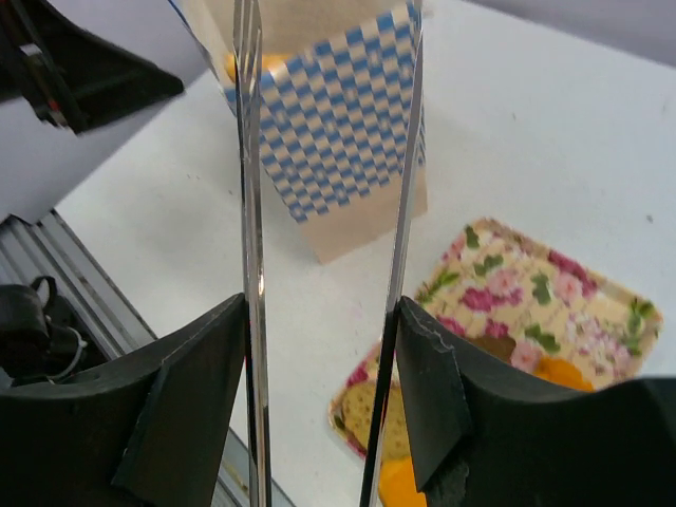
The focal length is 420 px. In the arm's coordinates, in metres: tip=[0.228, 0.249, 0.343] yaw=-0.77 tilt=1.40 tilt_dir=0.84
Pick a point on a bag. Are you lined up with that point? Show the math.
Bag: pixel (336, 105)
Spot straight below the gripper: (405, 424)
Offset right in the picture ≈ -0.018 m
Offset up in the picture ≈ 0.212 m
Picture right, in the arm's axes = (cos(yaw), sin(yaw)) = (cos(-0.77), sin(-0.77)) = (0.718, -0.696)
Picture up, in the arm's axes = (-sin(yaw), cos(yaw)) = (0.696, 0.718)
Move = offset right * picture right + offset up * picture up = -0.018 * (0.718, -0.696) + 0.212 * (0.696, 0.718) = (0.135, 0.165) m
New position = tip + move = (0.228, 0.249) + (0.135, 0.165) = (0.363, 0.414) m
Distance to move = sqrt(0.135^2 + 0.165^2) = 0.213 m
Lined up (within 0.02 m)? 0.213 >= 0.02, so no
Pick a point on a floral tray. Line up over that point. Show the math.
Floral tray: pixel (541, 312)
Spot straight below the gripper: (405, 424)
Offset right in the picture ≈ 0.152 m
Offset up in the picture ≈ 0.106 m
Picture right, in the arm's axes = (cos(yaw), sin(yaw)) = (cos(-0.77), sin(-0.77)) = (0.718, -0.696)
Picture up, in the arm's axes = (-sin(yaw), cos(yaw)) = (0.696, 0.718)
Move = offset right * picture right + offset up * picture up = 0.152 * (0.718, -0.696) + 0.106 * (0.696, 0.718) = (0.183, -0.030) m
New position = tip + move = (0.228, 0.249) + (0.183, -0.030) = (0.411, 0.219) m
Distance to move = sqrt(0.183^2 + (-0.030)^2) = 0.185 m
Lined up already (within 0.02 m)? 0.185 >= 0.02, so no
